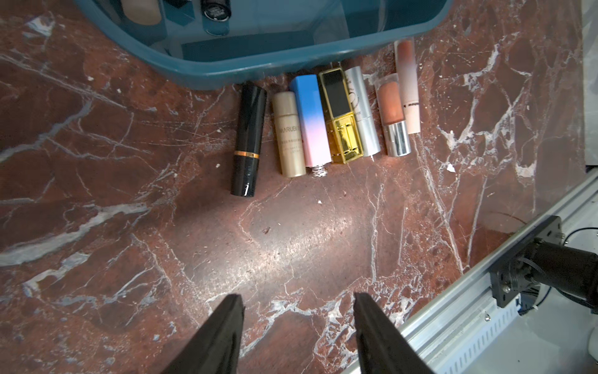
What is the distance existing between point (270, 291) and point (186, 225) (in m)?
0.092

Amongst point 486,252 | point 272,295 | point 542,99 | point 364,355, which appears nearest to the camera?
point 364,355

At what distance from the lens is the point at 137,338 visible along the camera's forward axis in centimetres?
15.6

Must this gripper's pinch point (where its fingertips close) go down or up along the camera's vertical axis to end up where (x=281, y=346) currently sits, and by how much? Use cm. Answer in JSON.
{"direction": "down", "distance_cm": 9.4}

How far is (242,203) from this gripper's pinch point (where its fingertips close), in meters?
0.102

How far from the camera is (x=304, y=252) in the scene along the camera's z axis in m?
0.203

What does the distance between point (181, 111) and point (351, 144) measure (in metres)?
0.141

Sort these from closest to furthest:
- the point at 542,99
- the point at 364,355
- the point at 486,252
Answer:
the point at 364,355 → the point at 486,252 → the point at 542,99

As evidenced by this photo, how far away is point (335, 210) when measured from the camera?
212mm

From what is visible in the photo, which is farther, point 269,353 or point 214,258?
point 269,353

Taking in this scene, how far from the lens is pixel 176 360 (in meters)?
0.061

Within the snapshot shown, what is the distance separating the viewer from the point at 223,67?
10.4cm

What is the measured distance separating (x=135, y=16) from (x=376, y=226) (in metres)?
0.259

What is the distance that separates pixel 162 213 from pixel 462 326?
1.335ft

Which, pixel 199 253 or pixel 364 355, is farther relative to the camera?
pixel 199 253

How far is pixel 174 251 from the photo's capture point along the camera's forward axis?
0.528 ft

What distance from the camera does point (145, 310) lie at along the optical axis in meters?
0.157

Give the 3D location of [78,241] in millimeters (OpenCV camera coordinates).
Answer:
(-146, 35, 139)

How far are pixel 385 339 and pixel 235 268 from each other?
141 mm

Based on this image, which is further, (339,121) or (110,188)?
(339,121)

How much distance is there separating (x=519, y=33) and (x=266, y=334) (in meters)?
0.505

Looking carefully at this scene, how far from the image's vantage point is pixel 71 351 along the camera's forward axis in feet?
0.467

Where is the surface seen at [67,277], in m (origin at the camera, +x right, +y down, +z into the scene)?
(-0.153, 0.057, 0.139)

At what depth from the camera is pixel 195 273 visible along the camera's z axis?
0.167 m

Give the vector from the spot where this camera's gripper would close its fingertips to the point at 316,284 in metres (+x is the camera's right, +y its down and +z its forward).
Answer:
(0.019, 0.042, 0.115)

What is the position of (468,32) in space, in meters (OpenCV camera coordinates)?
(0.219, -0.184, 0.267)

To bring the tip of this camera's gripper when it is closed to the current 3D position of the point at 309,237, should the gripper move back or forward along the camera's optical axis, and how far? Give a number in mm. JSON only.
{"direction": "forward", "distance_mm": 108}
